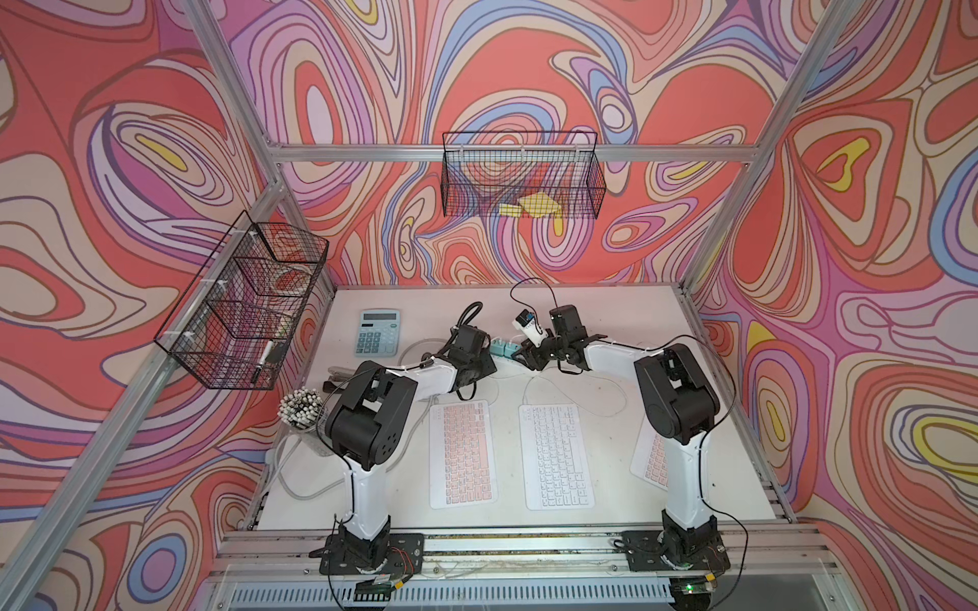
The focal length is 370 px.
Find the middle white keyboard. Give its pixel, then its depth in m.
(556, 465), 0.864 m
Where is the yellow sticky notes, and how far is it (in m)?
(540, 203), 0.926 m
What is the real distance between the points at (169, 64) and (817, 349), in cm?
134.1
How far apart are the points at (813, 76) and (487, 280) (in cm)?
91.9
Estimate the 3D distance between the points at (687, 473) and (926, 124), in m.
0.653
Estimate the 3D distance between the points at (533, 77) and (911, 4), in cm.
62.1
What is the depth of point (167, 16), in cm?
65.0
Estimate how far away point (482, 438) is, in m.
0.905
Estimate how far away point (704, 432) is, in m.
0.585
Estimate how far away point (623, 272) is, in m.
1.246
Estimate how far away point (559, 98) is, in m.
0.855
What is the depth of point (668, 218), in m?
1.090
